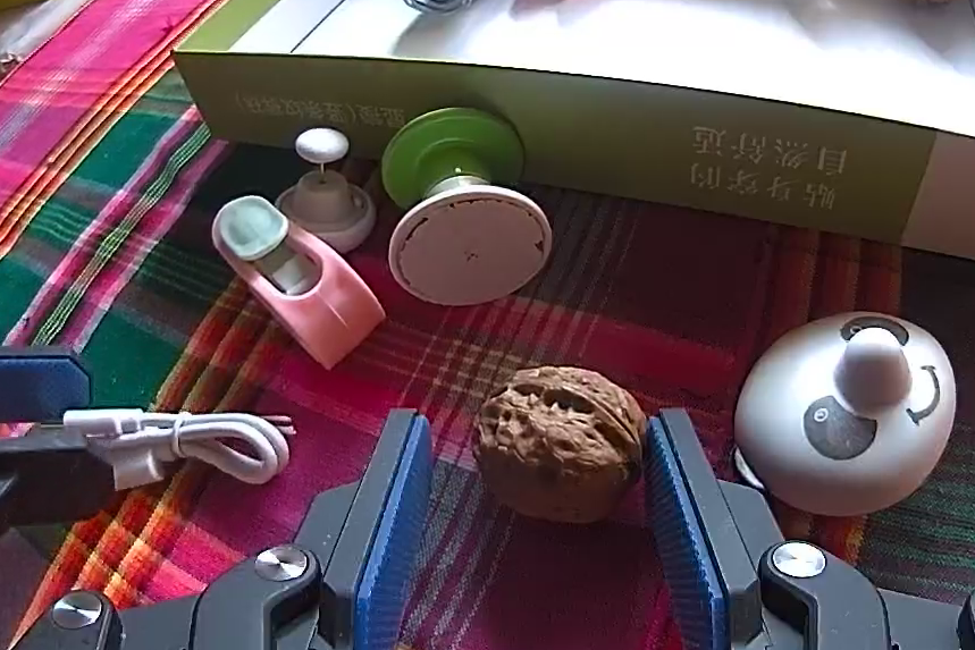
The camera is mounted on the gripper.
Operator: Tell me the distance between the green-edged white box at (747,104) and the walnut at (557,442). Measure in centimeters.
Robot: 7.5
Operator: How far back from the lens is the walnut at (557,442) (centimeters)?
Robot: 10.9
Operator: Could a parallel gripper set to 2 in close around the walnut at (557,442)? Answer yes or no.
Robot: Yes
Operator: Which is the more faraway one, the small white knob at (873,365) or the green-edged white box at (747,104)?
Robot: green-edged white box
